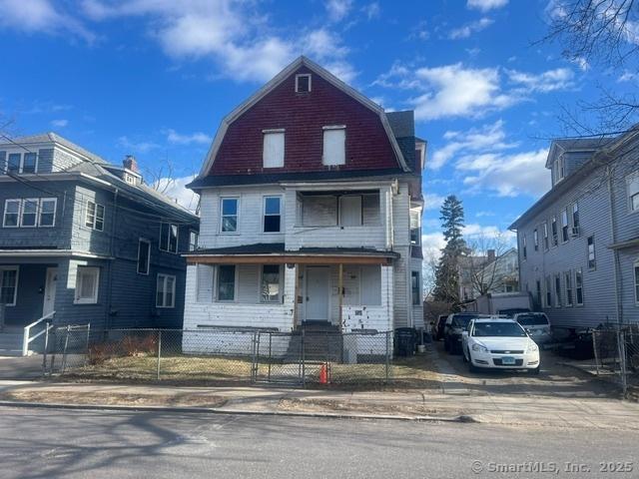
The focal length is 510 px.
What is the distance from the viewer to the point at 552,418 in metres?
9.25

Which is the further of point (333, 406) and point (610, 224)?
point (610, 224)

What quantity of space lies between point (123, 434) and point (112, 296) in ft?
54.1

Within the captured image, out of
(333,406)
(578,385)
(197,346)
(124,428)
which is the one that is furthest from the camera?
(197,346)

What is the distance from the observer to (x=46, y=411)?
33.2 feet

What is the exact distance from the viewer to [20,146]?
22.3 metres

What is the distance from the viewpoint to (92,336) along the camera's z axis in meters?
22.1

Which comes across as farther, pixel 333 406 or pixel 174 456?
pixel 333 406

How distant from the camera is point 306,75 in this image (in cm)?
2211

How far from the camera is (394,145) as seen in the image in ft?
67.0

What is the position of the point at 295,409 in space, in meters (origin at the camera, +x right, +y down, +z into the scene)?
(-0.49, 3.41, 10.13)

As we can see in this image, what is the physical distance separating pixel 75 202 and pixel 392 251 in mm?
13247

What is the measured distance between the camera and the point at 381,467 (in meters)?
6.20

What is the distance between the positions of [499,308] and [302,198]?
558 inches

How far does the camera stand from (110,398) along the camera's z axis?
11.1 meters

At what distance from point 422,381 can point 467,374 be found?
223cm

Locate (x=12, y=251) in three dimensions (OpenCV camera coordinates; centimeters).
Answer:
(-1242, 50, 2047)

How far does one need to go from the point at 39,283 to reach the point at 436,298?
40356 millimetres

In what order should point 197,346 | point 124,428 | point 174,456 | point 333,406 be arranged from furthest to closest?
point 197,346 → point 333,406 → point 124,428 → point 174,456

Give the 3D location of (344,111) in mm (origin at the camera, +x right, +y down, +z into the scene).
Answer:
(1077, -5428, 21406)

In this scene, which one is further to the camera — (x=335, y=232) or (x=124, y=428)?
(x=335, y=232)

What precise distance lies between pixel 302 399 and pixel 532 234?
2482 cm

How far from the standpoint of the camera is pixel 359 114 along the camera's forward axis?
2125 cm
